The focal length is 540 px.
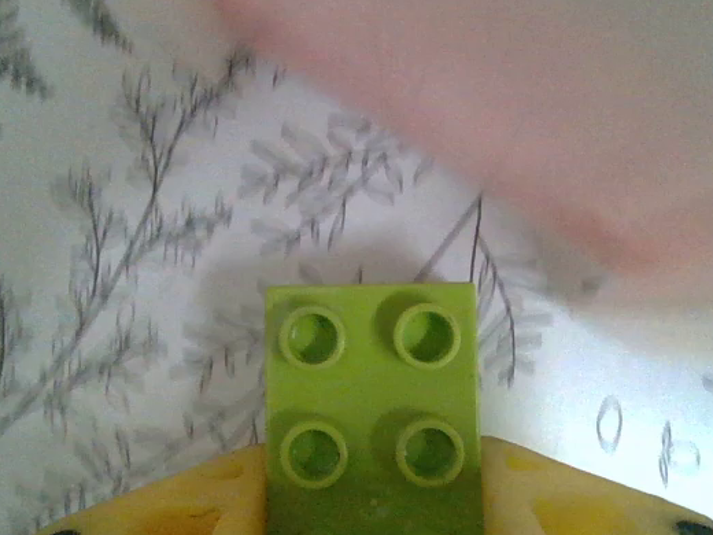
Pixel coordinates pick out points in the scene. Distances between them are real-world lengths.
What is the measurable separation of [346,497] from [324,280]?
0.038 metres

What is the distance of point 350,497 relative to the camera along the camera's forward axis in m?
0.078

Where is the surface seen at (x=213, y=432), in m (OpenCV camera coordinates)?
(-0.026, 0.030, 0.098)

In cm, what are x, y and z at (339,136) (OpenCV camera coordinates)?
(-0.3, -2.5, 10.1)

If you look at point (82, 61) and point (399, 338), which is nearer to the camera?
point (399, 338)

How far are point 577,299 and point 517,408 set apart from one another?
2.2 centimetres

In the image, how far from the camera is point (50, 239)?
0.103 metres

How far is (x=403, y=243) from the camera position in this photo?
0.099 meters

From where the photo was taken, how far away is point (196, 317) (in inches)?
3.93

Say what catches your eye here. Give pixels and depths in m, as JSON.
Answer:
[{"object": "lime green lego", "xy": [372, 383], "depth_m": 0.081}]

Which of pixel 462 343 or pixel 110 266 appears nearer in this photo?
pixel 462 343

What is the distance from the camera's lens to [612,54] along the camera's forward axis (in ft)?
0.312

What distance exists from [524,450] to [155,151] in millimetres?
85

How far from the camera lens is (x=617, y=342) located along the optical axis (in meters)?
0.095

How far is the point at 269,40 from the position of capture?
4.05 inches

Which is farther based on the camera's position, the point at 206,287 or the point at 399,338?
the point at 206,287

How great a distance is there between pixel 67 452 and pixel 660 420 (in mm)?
108

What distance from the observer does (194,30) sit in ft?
0.342
